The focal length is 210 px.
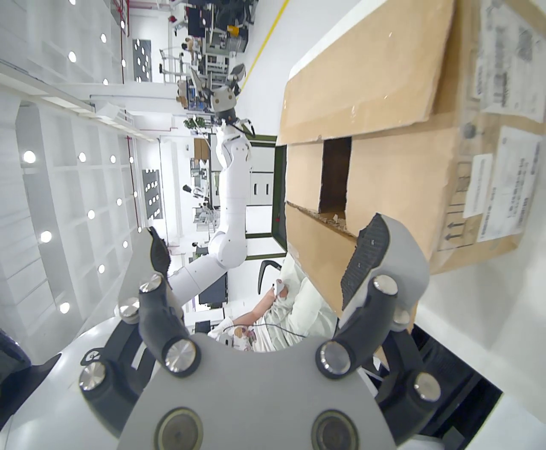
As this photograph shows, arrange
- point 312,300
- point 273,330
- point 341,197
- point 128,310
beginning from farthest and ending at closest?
point 273,330 > point 312,300 > point 341,197 > point 128,310

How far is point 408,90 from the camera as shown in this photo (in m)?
0.16

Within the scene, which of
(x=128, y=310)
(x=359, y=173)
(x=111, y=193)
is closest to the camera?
(x=128, y=310)

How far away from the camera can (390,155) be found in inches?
7.36

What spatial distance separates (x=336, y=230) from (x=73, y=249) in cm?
578.2

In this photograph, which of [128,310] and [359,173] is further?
[359,173]

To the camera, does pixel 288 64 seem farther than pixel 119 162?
No

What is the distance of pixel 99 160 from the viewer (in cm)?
510.8

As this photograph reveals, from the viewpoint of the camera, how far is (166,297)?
0.08m

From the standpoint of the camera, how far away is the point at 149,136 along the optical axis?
6231 millimetres

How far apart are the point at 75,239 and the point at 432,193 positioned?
593.3 centimetres

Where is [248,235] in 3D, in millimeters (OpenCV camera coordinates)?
(-117, 127, 1429)

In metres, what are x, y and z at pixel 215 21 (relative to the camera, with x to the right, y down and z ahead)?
(-0.875, -3.508, 3.421)

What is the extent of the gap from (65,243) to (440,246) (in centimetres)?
574.9

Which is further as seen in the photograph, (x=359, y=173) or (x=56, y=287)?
(x=56, y=287)

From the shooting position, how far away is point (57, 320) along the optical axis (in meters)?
3.69

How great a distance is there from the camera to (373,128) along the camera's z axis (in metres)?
0.19

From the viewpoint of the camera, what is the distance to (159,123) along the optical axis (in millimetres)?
6037

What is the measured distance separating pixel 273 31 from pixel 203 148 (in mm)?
1901

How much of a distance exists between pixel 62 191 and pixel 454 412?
5.91 m

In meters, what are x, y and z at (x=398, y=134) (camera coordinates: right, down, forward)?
(0.120, -0.075, 0.175)

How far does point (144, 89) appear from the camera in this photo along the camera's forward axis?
486.1 centimetres

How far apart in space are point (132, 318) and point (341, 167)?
0.32 m
